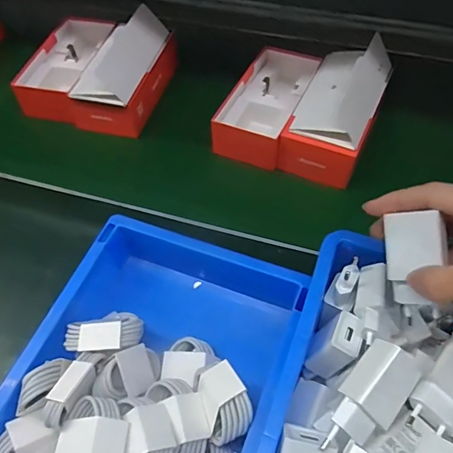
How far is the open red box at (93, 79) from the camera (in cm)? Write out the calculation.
Opposite edges: (15, 76), (172, 76)
Actual size ≈ 22.4 cm
Size in pixels = 172 − 15 = 157 px
Focal length ≈ 430 px
Distance from the camera = focal length × actual size / size in pixels = 430 × 22.4 / 157 = 61.4 cm
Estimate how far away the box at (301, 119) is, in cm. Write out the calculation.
Opposite edges: (212, 117), (375, 117)
Actual size ≈ 21.0 cm
Size in pixels = 375 − 212 = 163 px
Distance from the camera = focal length × actual size / size in pixels = 430 × 21.0 / 163 = 55.4 cm
